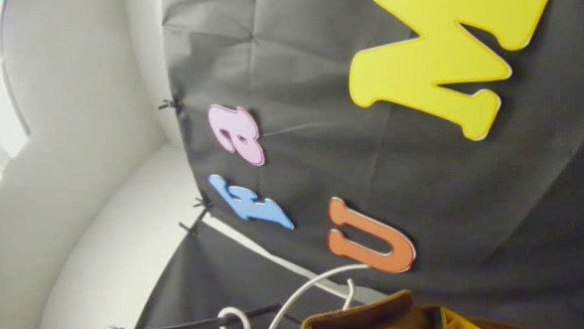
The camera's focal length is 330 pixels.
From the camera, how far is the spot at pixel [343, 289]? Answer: Roughly 101.9 cm
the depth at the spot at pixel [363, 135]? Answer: Roughly 63.4 cm
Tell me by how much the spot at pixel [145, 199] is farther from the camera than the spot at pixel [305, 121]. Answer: Roughly 116.5 cm
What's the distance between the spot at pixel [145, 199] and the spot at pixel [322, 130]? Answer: Roughly 159.7 cm
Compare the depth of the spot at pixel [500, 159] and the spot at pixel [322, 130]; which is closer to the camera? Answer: The spot at pixel [500, 159]
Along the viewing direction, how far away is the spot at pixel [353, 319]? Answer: Roughly 11.8 cm
